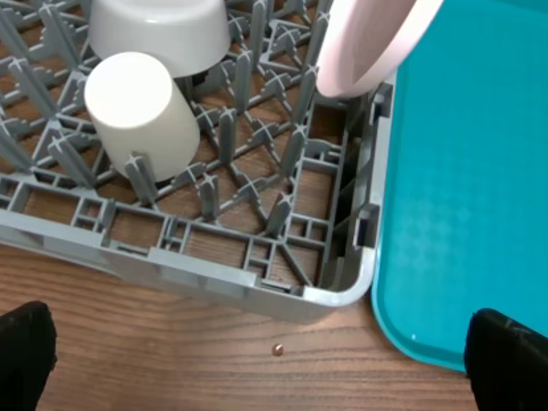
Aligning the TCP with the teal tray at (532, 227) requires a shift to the right.
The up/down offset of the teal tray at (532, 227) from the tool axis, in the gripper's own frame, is 5.7in down.
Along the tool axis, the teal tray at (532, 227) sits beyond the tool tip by 10.2in.
